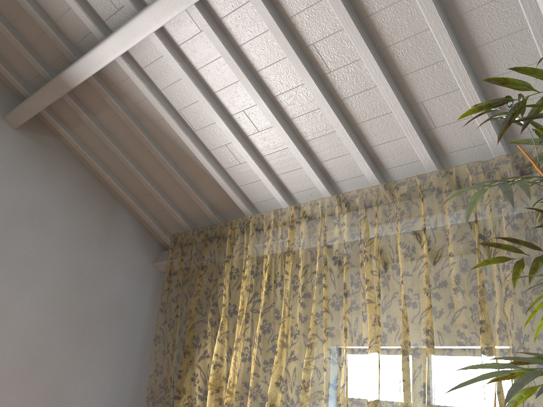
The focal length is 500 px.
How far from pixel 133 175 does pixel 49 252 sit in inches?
40.2

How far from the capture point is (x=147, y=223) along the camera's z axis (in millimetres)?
5169

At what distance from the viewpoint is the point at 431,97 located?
2986 millimetres

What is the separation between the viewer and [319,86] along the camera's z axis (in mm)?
3178

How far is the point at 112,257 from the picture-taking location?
5033mm

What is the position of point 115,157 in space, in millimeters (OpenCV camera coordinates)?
(-1459, -434, 4693)

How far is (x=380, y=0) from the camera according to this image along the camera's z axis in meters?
2.70

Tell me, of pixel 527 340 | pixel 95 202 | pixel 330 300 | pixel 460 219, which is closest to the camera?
pixel 95 202

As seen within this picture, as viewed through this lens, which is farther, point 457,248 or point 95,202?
point 457,248

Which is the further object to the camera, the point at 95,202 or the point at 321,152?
the point at 95,202

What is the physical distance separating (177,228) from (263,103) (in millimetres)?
2138

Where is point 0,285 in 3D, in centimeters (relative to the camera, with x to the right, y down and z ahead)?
(-227, 69, 422)

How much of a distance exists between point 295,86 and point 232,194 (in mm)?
1283

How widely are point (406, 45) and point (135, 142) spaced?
2.55 metres

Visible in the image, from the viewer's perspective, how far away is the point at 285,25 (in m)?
3.02

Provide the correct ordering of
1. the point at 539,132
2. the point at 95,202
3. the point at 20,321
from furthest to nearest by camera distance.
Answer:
the point at 95,202, the point at 20,321, the point at 539,132

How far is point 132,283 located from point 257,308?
895 centimetres

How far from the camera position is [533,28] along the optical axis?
244 cm

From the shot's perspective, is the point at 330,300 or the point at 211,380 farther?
the point at 211,380

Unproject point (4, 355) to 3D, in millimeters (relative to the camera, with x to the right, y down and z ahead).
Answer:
(-2198, 1248, 4145)

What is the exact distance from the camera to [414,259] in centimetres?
1126

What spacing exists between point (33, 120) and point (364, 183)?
3.14 m

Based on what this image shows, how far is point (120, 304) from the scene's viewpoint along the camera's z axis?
16.4 ft
